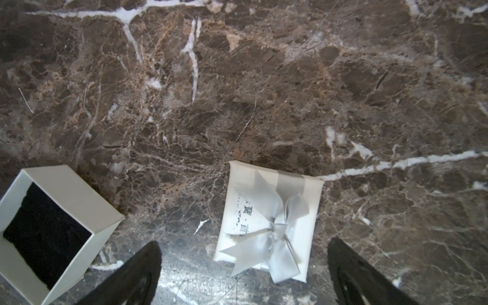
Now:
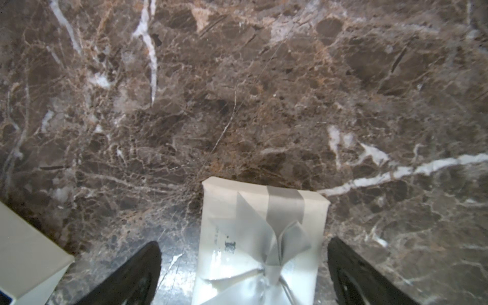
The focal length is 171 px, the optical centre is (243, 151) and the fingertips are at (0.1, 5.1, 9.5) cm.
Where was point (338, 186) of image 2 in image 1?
[332, 174]
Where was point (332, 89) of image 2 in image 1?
[329, 99]
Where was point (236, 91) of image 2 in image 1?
[256, 96]
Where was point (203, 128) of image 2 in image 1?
[229, 123]
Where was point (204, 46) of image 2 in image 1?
[234, 62]
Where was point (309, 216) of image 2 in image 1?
[308, 190]
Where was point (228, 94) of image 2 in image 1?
[250, 98]
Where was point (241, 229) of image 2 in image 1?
[257, 196]
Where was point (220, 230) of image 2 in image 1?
[241, 196]
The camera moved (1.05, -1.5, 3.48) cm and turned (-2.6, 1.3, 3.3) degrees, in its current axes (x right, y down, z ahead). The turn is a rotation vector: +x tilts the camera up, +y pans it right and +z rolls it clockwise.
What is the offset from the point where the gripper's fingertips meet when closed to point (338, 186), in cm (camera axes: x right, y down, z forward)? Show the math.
Same point in image 1: (332, 174)
Lens distortion: small
Corrected for the turn = (332, 174) rotated by (2.6, -1.3, -3.3) degrees = (328, 161)
Disparity in y = 161 - 186 = -25 px
Pixels from centre = 161 - 151 = 10 px
Depth = (focal length × move down - pixels from centre × move ahead) / disparity = (171 × (-1.5) - 10 × 3.48) / (-25) = (-256.5 - 34.8) / (-25) = -291.3 / (-25) = 11.7 cm
Right of the camera ≈ 6.6 cm
Down from the camera ≈ 2.2 cm
Offset = (right, down, depth) - fingertips = (6.6, 2.2, 11.7) - (0.1, 5.1, 9.5) = (6.5, -2.9, 2.2) cm
Between the fingers? no
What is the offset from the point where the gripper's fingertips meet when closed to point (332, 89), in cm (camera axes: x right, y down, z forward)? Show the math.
Same point in image 1: (329, 99)
Lens distortion: small, but non-square pixels can throw off triangulation
Depth by eye ≈ 11.4 cm
Right of the camera ≈ 5.9 cm
Down from the camera ≈ -3.9 cm
Offset = (right, down, depth) - fingertips = (5.9, -3.9, 11.4) - (0.1, 5.1, 9.5) = (5.8, -9.0, 1.9) cm
Between the fingers? no
